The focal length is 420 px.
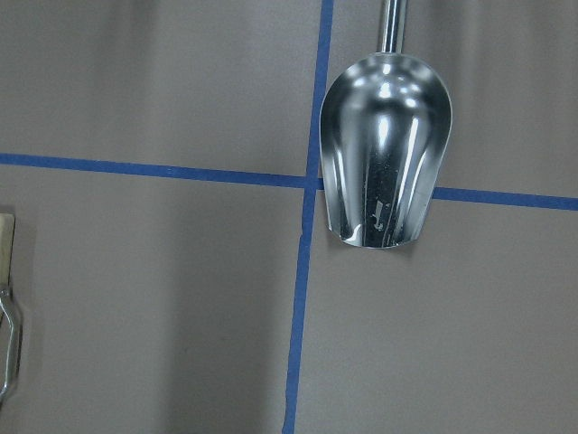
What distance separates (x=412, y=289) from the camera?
0.341 metres

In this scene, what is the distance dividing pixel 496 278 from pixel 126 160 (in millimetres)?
325

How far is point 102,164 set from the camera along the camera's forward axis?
36.7cm

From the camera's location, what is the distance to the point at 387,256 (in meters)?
0.344

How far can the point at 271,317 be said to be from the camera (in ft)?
1.150

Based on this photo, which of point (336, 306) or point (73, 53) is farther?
point (73, 53)

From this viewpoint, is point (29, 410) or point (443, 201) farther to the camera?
point (29, 410)

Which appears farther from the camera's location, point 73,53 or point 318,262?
point 73,53

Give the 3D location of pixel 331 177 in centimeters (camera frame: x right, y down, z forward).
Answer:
(3.2, -2.9, 32.3)

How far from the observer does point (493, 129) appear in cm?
33.8

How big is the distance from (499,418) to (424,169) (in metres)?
0.209

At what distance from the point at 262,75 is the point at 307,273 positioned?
0.566ft

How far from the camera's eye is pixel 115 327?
362mm

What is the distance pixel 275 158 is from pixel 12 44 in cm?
26.4

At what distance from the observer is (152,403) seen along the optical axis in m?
0.357

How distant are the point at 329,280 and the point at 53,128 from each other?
277 mm

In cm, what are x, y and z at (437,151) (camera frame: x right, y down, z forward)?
(10.8, -4.7, 30.7)

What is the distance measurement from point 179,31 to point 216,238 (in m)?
0.183

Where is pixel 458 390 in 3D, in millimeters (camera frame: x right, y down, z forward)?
(136, 141, 336)

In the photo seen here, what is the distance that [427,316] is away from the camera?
340mm

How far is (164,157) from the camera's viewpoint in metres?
0.362
